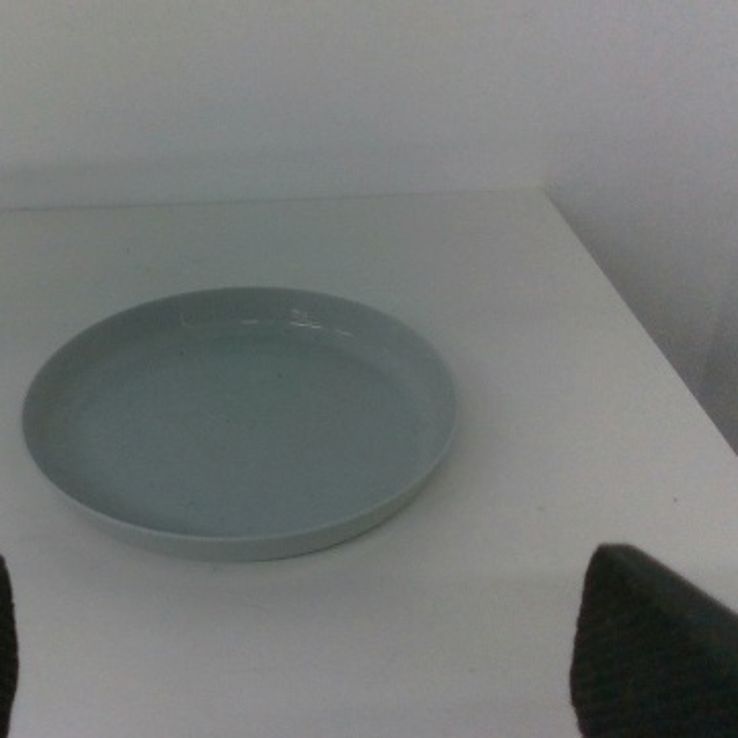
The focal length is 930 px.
Input: Could you estimate how far the pale grey matte bowl at pixel (238, 413) is from the fingertips of the gripper (cm)? Digits only.
Output: 29.2
